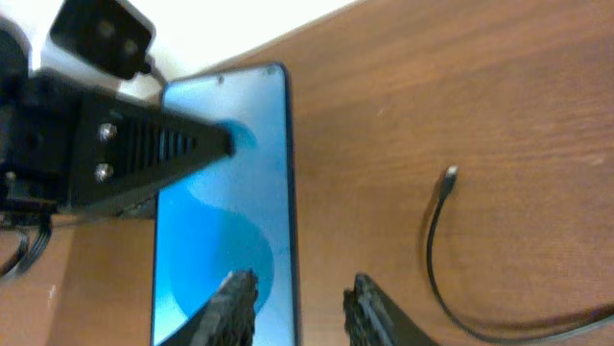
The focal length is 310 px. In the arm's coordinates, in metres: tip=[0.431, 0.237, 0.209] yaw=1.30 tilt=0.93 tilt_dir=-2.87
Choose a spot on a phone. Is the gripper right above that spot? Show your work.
Phone: at (226, 217)
Where the gripper would land: (450, 282)
Gap right in the image ≈ -0.060 m
Gap up in the image ≈ 0.030 m
Image right, in the arm's axes = (cos(yaw), sin(yaw)) = (cos(1.30), sin(1.30)) = (0.267, 0.964)
Image up, in the arm's axes = (-sin(yaw), cos(yaw)) = (-0.964, 0.267)
Move = gap right × image right + gap up × image up = -0.060 × (0.267, 0.964) + 0.030 × (-0.964, 0.267) = (-0.045, -0.050) m
New position = tip + move = (0.431, 0.237) + (-0.045, -0.050) = (0.386, 0.187) m
Length of the move = √((-0.045)² + (-0.050)²) = 0.067 m
Lined up (within 0.02 m)? 0.067 ≥ 0.02, so no
